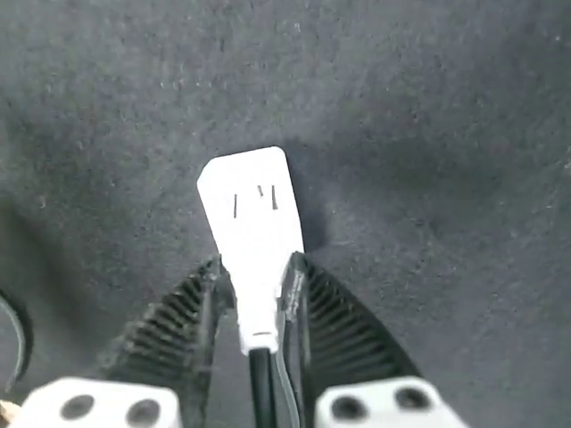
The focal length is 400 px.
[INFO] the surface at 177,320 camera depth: 9.8 centimeters.
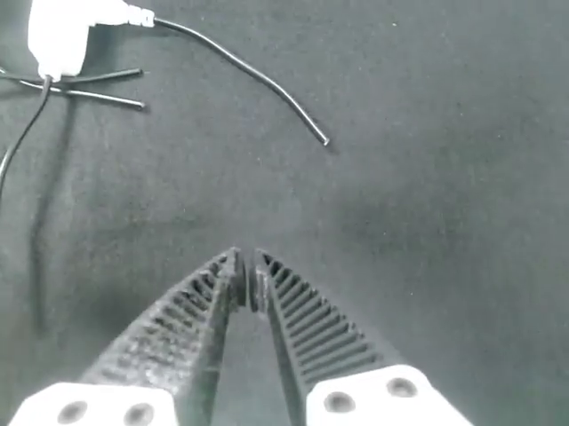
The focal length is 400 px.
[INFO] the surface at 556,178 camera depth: 22.6 centimeters.
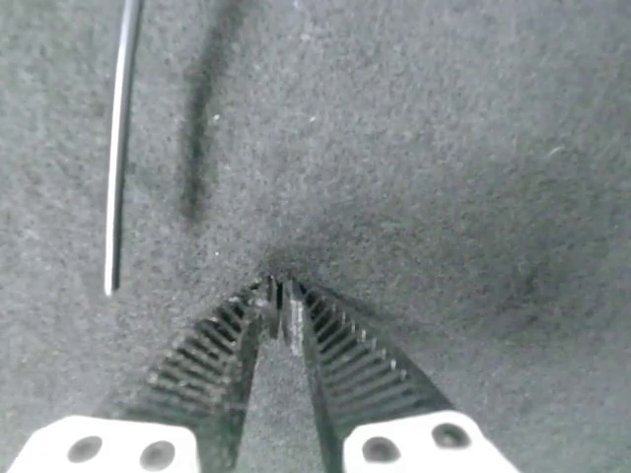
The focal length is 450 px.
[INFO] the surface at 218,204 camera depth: 11.3 centimeters.
